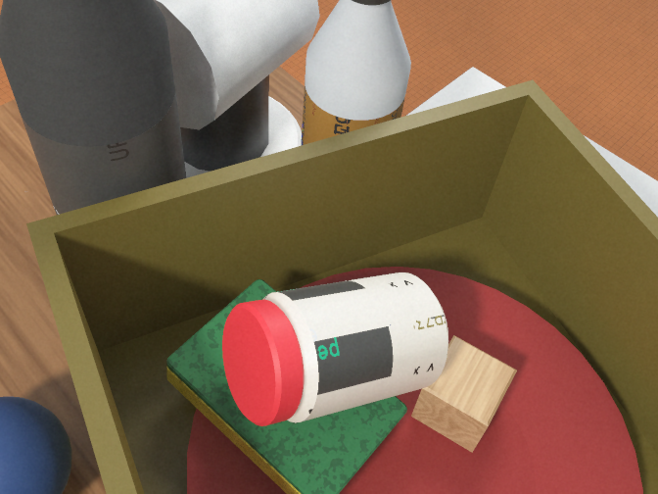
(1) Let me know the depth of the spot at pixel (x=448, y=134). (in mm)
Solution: 431 mm
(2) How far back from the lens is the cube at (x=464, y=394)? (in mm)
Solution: 394 mm
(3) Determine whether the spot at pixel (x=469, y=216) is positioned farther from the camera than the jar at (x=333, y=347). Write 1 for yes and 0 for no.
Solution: 1
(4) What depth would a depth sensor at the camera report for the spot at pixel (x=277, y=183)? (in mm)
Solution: 395 mm
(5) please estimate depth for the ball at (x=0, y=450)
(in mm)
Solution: 341 mm
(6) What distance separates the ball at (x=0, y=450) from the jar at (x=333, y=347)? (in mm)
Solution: 162 mm
